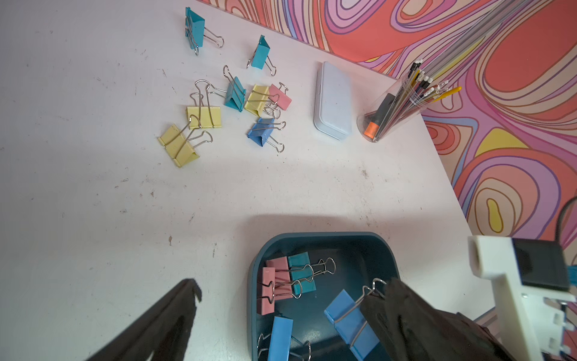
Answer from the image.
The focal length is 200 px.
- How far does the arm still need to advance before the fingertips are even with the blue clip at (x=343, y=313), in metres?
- Looks like 0.060 m.
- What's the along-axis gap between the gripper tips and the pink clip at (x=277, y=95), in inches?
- About 14.9 in.
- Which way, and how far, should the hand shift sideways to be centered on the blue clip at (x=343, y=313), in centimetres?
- 5.5 cm to the right, more or less.
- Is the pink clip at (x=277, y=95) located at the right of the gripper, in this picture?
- No.
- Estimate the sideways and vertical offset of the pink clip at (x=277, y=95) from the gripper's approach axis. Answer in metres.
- Go 0.023 m to the left and 0.041 m up.
